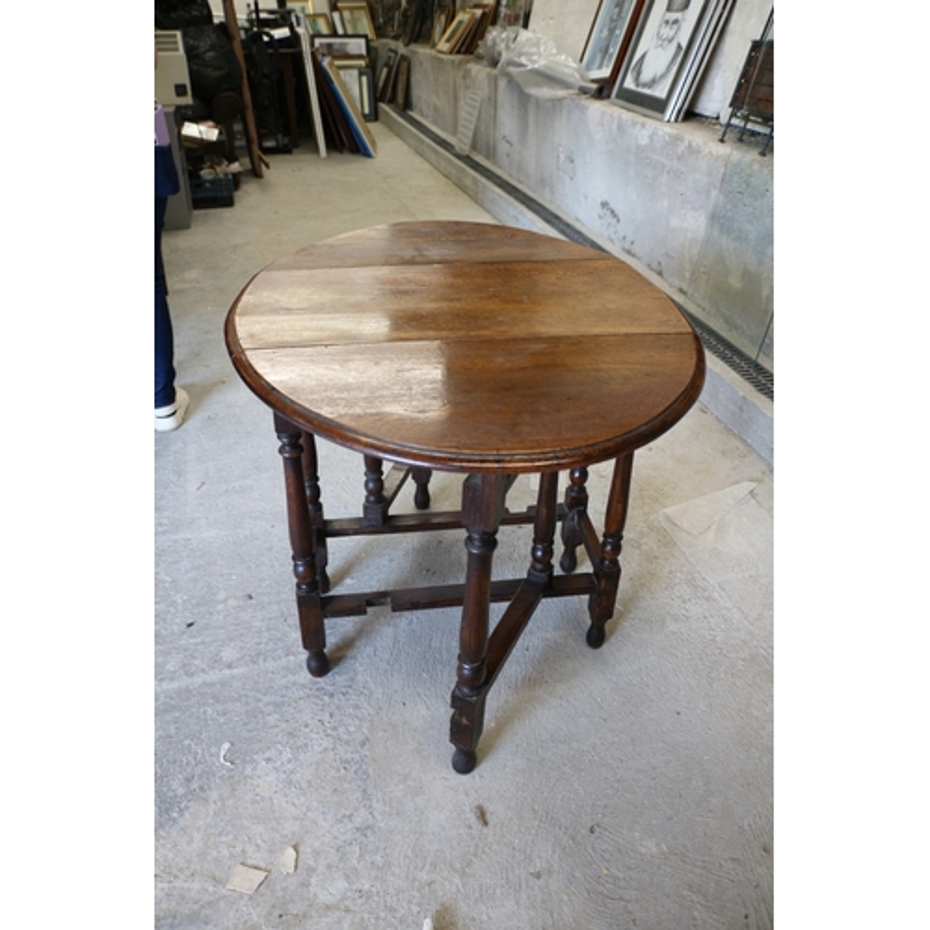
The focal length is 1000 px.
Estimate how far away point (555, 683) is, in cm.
214.0
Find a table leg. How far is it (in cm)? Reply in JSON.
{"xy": [477, 612], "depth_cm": 179.8}
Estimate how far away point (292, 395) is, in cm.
159.9
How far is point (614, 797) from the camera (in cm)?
191.7
